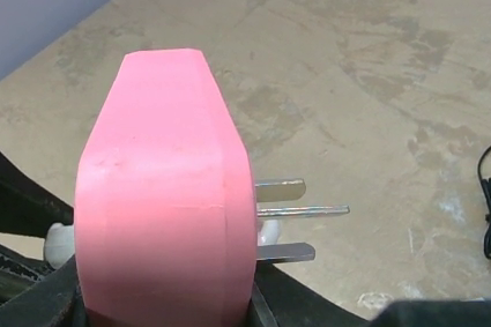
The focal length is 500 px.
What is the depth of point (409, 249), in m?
0.34
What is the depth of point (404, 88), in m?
0.43
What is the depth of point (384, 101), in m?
0.43
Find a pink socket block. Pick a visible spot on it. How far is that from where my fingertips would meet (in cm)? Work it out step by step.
Where the fingertips would meet: pixel (169, 232), depth: about 14.8 cm
Pink socket block: pixel (162, 194), depth: about 8.1 cm
Forward = object depth - fingertip depth = 8.1 - 14.8 = -6.7 cm
Right of the fingertips: about 0.0 cm
Down from the fingertips: about -1.8 cm
Straight-line distance = sqrt(forward^2 + right^2 + down^2) = sqrt((-6.7)^2 + 0.0^2 + (-1.8)^2) = 6.9 cm
